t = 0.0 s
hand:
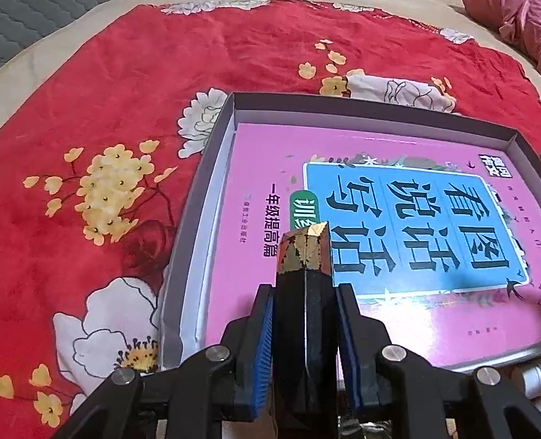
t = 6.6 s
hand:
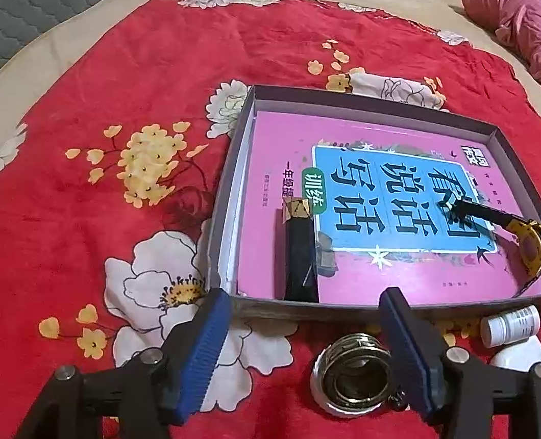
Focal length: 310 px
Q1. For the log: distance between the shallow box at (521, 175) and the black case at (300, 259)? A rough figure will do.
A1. about 0.27m

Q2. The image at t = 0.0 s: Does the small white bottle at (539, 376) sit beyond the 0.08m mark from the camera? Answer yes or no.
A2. yes

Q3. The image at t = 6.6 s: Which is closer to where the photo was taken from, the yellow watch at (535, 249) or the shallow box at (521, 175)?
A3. the yellow watch

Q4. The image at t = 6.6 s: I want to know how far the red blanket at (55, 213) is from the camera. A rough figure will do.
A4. about 0.22m

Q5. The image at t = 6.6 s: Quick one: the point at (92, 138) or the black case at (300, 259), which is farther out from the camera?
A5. the point at (92, 138)

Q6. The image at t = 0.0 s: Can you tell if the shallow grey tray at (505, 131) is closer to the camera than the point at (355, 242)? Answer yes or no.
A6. no

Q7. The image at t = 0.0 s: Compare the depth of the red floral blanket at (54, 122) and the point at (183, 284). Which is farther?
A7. the red floral blanket at (54, 122)

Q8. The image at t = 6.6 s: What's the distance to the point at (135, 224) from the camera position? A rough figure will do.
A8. about 0.23m

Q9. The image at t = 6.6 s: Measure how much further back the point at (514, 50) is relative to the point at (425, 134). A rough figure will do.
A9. about 0.31m

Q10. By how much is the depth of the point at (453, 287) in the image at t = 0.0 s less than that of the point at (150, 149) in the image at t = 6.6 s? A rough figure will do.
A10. 0.10m

